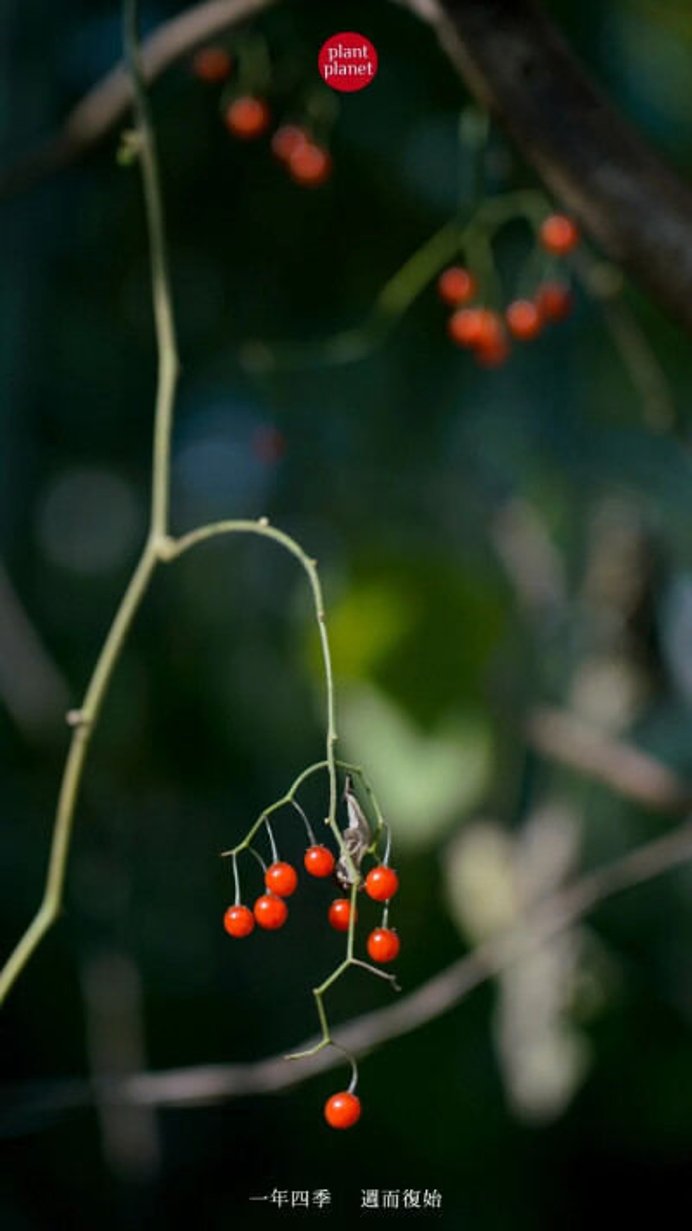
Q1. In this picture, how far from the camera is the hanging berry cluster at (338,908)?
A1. around 0.427 m

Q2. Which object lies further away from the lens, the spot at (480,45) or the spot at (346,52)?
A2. the spot at (346,52)

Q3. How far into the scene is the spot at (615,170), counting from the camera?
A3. around 0.455 m

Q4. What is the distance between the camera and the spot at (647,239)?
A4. around 0.450 m

